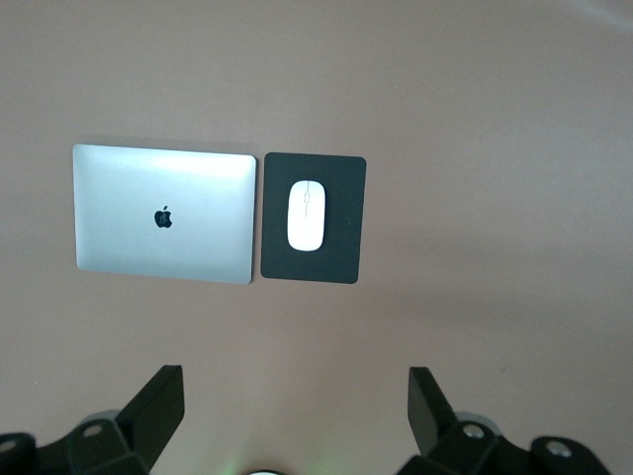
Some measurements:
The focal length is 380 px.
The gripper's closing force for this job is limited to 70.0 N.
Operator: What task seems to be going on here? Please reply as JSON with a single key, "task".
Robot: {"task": "arranging a laptop, a mouse and a mouse pad side by side"}
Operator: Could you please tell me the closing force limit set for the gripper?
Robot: 70.0 N
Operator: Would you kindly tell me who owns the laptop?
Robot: Can't tell from the photo.
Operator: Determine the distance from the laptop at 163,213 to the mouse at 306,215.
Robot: Approximately 23.6 centimetres.
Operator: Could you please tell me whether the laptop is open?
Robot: No, the laptop is closed.
